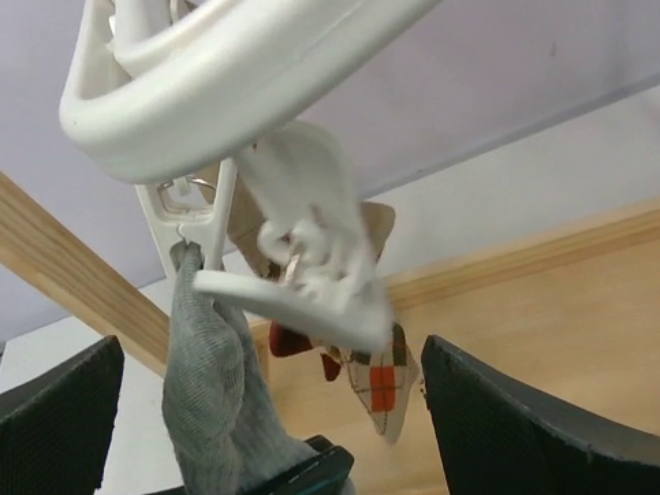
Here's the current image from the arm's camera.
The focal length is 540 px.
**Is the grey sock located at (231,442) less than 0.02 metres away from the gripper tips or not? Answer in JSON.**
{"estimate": false}

